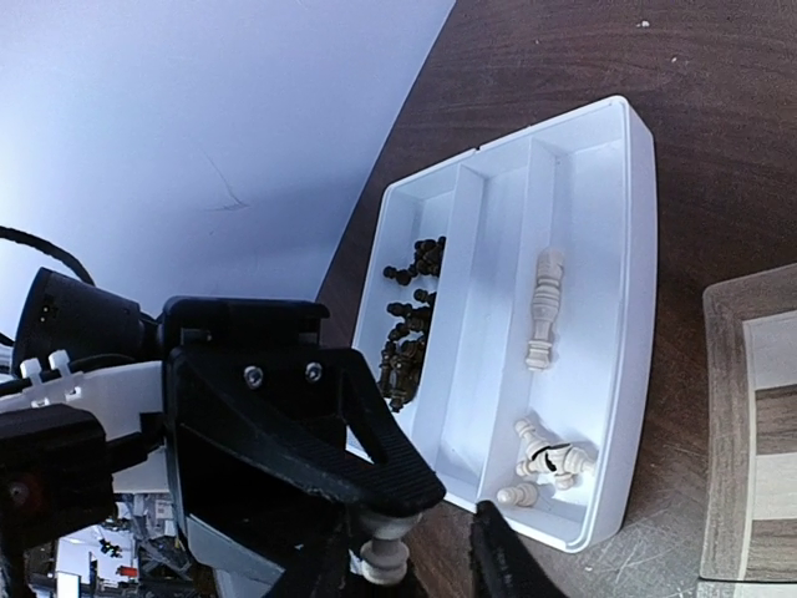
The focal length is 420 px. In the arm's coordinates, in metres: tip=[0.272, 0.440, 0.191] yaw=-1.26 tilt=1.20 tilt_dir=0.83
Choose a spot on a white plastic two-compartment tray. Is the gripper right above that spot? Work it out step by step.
White plastic two-compartment tray: at (565, 183)
Spot straight below the gripper: (411, 521)
Gap right in the picture ≈ -0.009 m (measured parallel to the ground, though from here the point appears right of the landing spot)
Gap up in the picture ≈ 0.219 m
Picture right, in the arm's axes = (cos(yaw), sin(yaw)) = (cos(-1.26), sin(-1.26)) = (0.306, -0.952)
Picture up, in the arm's axes = (-sin(yaw), cos(yaw)) = (0.952, 0.306)
Move = gap right × picture right + gap up × picture up = -0.009 × (0.306, -0.952) + 0.219 × (0.952, 0.306) = (0.206, 0.076) m
Target = tip + move = (0.272, 0.440) + (0.206, 0.076) = (0.478, 0.516) m
Distance to move = √(0.206² + 0.076²) = 0.220 m
Lined up (within 0.02 m)? 0.220 ≥ 0.02, so no
